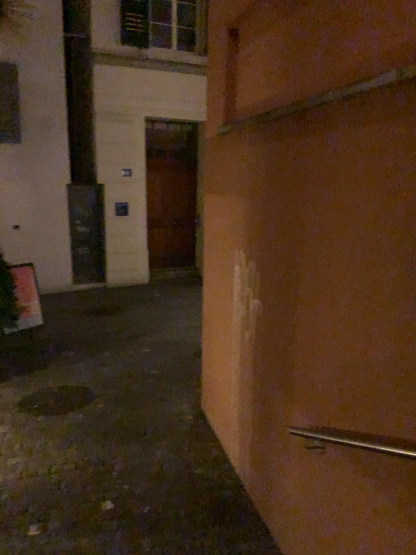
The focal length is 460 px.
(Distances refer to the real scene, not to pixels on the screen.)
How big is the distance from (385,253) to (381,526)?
1022mm

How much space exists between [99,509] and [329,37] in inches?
121

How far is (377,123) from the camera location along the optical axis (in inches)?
66.2

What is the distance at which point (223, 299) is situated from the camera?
3527 mm

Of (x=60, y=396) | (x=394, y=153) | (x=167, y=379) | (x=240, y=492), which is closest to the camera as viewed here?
(x=394, y=153)

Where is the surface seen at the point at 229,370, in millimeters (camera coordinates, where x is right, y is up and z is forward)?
(166, -732, 3406)

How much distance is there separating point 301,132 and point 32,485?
2.93 m

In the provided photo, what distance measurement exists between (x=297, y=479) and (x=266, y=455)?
38 cm

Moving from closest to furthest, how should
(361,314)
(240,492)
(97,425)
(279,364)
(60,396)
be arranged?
1. (361,314)
2. (279,364)
3. (240,492)
4. (97,425)
5. (60,396)

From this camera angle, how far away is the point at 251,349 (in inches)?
116

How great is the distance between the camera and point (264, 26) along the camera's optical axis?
9.33ft

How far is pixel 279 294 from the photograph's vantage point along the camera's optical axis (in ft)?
8.32

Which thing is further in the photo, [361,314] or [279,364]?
[279,364]

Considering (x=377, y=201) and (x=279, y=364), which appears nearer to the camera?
(x=377, y=201)

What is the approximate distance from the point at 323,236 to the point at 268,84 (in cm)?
120

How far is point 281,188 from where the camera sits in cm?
245

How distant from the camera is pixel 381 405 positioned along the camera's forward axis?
1702mm

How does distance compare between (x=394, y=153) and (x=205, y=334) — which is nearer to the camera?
(x=394, y=153)

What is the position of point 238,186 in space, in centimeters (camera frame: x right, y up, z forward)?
(21, 57, 310)

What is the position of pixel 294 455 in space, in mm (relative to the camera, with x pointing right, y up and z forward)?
(458, -961, 2416)

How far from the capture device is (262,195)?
106 inches

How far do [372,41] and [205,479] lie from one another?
2906mm

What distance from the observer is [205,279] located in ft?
12.3
